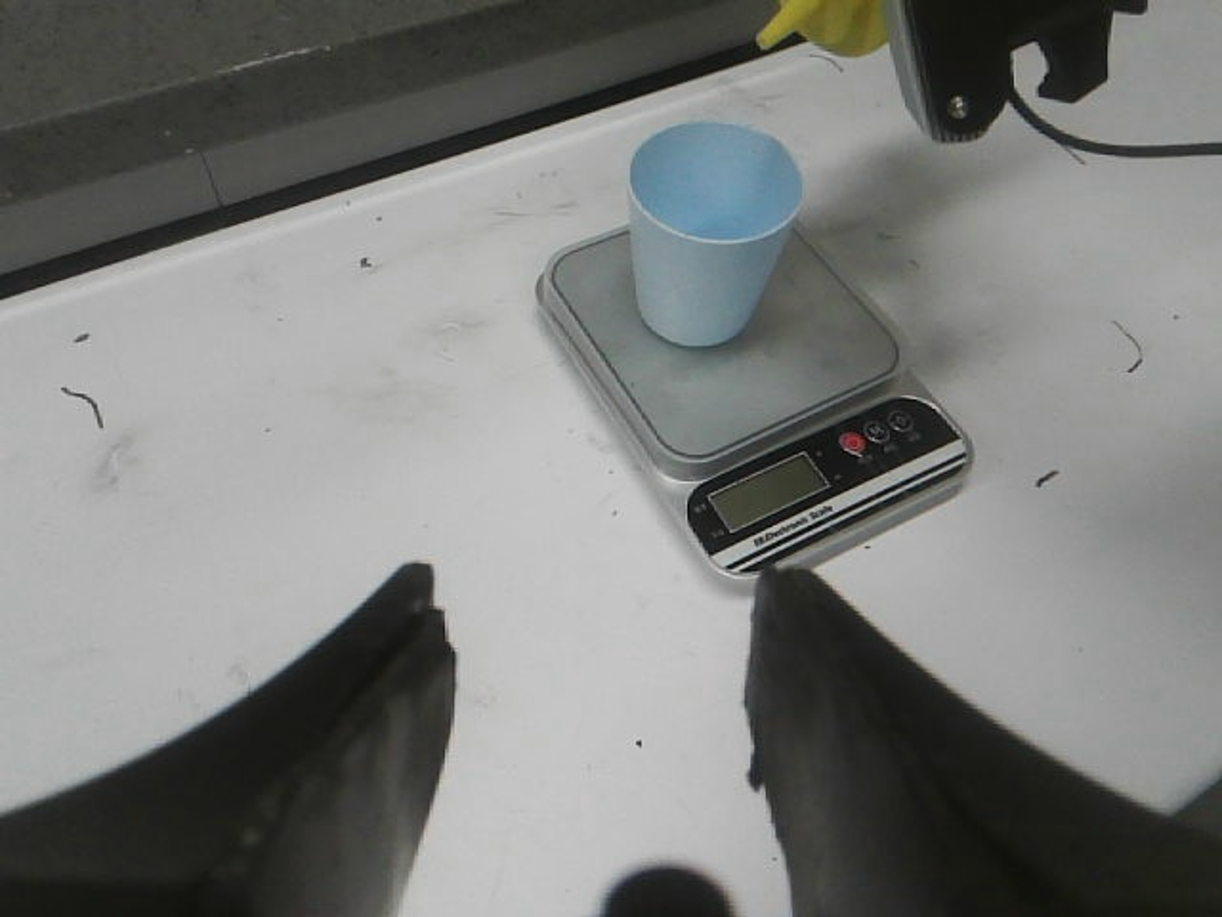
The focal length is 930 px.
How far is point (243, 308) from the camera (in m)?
0.498
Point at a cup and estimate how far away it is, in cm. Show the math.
Pixel: (715, 190)
Endpoints: (715, 123), (715, 344)
Span in pixels = 344 - 123 = 221 px
True span ≈ 9.9 cm
Distance from the camera = focal length × true span / span in pixels = 930 × 9.9 / 221 = 41.7 cm
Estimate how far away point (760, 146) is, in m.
0.410
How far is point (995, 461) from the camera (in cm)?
46.3
